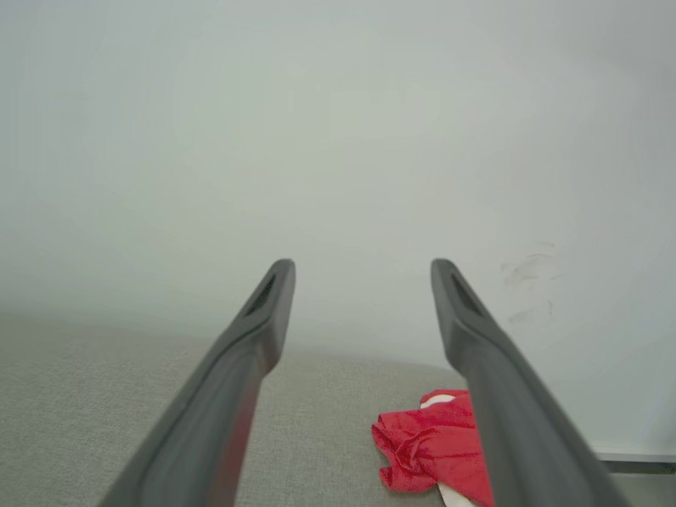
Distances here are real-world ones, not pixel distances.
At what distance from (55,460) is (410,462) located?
0.29 m

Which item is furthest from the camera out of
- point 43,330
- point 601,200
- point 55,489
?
point 601,200

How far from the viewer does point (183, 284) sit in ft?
1.99

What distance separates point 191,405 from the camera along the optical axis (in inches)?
2.51

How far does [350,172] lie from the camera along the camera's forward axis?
1.778 feet

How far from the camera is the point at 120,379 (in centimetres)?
37.9

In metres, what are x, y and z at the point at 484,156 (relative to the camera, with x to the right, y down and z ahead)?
(0.230, -0.153, 0.528)

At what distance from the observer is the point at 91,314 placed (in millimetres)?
630

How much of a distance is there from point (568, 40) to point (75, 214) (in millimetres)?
816

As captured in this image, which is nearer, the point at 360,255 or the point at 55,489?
the point at 55,489

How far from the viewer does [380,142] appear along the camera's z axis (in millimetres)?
527

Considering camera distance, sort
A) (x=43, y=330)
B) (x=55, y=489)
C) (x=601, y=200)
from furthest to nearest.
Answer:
(x=601, y=200), (x=43, y=330), (x=55, y=489)

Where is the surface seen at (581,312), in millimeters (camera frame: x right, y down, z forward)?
(450, 109, 605)

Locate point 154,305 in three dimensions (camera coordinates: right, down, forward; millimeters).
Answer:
(-320, 92, 618)

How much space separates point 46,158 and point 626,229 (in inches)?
38.05

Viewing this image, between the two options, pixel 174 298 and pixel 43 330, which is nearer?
pixel 43 330

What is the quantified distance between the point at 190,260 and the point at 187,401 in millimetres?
572

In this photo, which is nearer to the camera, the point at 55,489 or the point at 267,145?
the point at 55,489

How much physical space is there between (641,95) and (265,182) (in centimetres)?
60.3

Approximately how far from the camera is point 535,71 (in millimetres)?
488

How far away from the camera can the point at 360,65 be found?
497 millimetres

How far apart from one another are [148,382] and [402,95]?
49.7cm

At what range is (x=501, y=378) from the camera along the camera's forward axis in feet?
0.23
